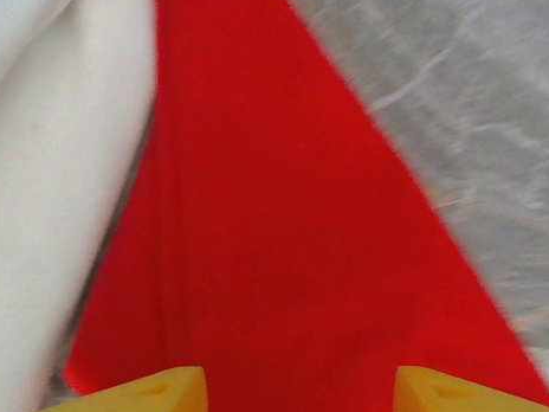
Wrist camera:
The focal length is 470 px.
Determine whether the surface at (523, 269) is positioned farther from the camera than the surface at (21, 71). Yes.
Say the depth of the surface at (367, 359). Reply in plain English. Maybe 11.4 cm.
What depth would a depth sensor at the camera report for the surface at (360, 78)? Reply in plain English. It's about 12.3 cm away.
Estimate the distance from the camera to the surface at (503, 95). Reply in plain English. Close to 12.7 cm.
Find out if the surface at (499, 288) is farther than 7 cm from the camera Yes.
Please tell me the depth of the surface at (344, 243) as seen from the camera. Reply in plain English. Roughly 11.6 cm from the viewpoint.
